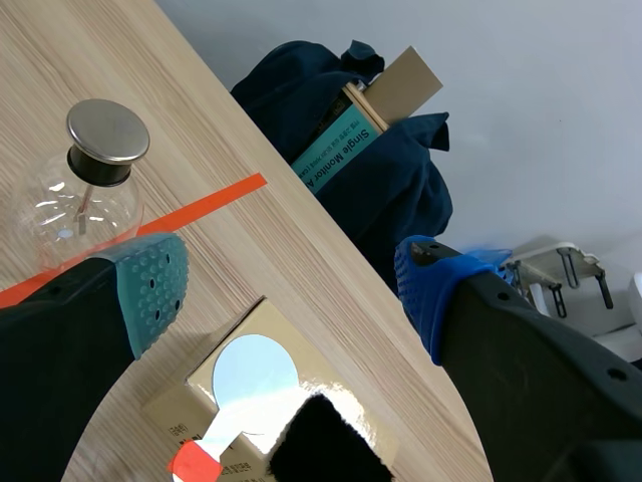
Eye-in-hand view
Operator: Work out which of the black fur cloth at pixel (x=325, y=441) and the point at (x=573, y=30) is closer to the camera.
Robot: the black fur cloth at pixel (x=325, y=441)
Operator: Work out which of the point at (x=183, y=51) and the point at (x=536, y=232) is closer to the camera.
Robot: the point at (x=183, y=51)
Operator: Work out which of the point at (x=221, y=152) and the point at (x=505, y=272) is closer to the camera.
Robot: the point at (x=221, y=152)
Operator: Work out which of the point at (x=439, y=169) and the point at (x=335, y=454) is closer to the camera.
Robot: the point at (x=335, y=454)
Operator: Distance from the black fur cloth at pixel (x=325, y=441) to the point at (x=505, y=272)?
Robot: roughly 180.3 cm
